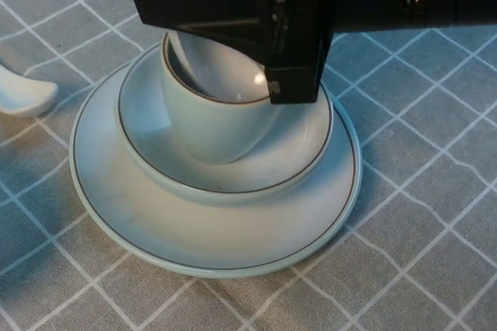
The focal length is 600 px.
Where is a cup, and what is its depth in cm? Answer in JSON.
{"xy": [219, 126], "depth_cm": 32.3}
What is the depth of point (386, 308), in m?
0.347
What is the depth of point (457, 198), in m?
0.391
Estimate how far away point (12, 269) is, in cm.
34.7
